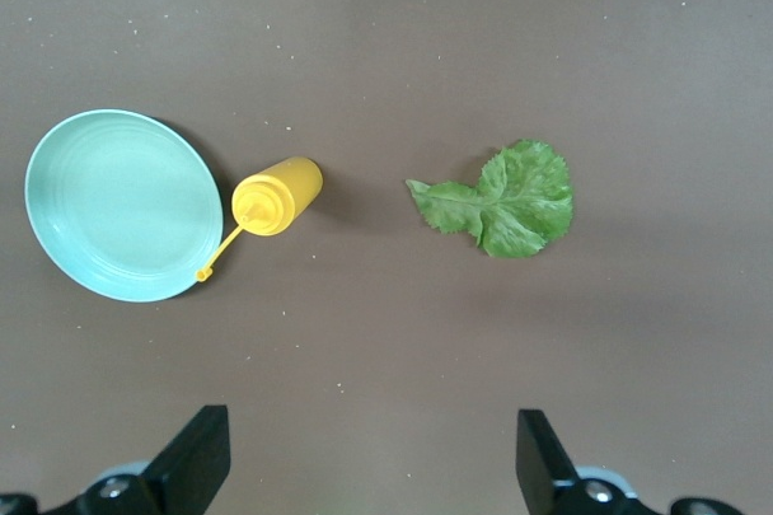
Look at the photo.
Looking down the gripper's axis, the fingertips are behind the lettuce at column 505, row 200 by 0.344 metres.
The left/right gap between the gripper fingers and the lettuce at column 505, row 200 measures 0.111 metres to the right.
